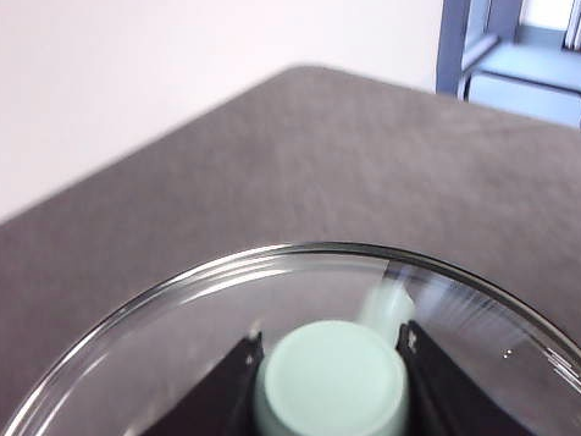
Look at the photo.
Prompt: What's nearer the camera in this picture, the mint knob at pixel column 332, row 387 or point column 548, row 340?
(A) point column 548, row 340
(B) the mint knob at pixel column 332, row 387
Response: B

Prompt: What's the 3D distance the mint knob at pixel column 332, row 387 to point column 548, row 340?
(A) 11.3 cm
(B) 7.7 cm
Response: A

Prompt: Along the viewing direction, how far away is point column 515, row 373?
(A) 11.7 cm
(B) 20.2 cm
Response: A

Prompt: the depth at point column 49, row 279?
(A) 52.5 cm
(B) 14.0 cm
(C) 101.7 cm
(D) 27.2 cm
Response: A

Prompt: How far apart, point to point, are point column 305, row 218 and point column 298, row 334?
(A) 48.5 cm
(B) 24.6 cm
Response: A

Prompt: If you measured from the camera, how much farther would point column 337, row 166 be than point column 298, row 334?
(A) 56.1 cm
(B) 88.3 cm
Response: A

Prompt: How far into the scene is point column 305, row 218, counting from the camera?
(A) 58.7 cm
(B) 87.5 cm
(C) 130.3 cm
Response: A

